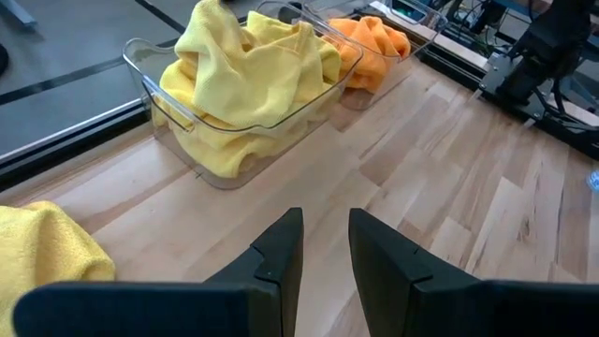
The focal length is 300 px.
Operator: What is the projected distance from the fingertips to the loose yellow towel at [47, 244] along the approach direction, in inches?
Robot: Roughly 4 in ahead of the tips.
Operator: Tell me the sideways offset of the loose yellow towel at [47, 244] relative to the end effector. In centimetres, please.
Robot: 21 cm left or so.
